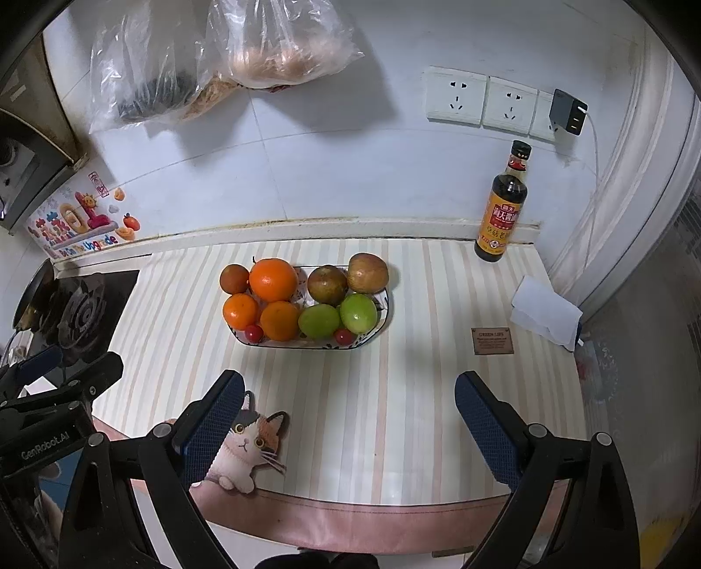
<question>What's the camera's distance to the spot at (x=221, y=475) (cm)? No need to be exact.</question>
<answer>31 centimetres</answer>
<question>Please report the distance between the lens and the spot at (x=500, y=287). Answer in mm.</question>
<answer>446 millimetres</answer>
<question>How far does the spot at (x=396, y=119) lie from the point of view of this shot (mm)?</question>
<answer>335 millimetres</answer>
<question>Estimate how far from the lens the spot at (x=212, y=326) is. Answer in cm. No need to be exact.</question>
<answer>45 centimetres</answer>
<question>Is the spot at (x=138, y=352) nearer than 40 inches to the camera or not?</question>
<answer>yep</answer>
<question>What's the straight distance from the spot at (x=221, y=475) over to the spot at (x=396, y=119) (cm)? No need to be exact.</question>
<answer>59 centimetres</answer>
